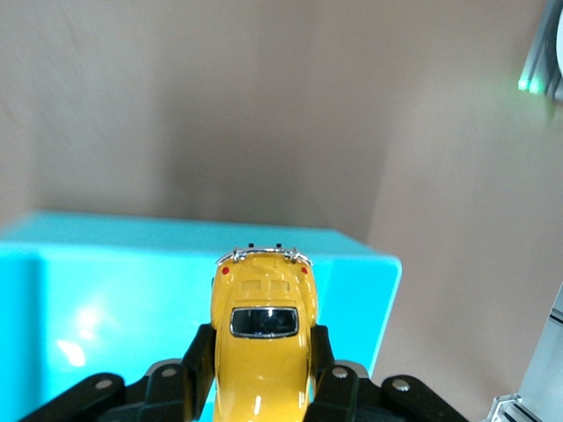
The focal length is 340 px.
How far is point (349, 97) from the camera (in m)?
0.336
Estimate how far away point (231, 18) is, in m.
0.278
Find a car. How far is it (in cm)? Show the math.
Pixel: (264, 333)
Edge pixels: (216, 333), (310, 333)
Span in pixels = 310 - 216 = 94 px
Actual span ~ 3.8 cm
Distance from the camera = focal length * actual span / span in pixels = 340 * 3.8 / 94 = 13.7 cm
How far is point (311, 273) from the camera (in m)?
0.157
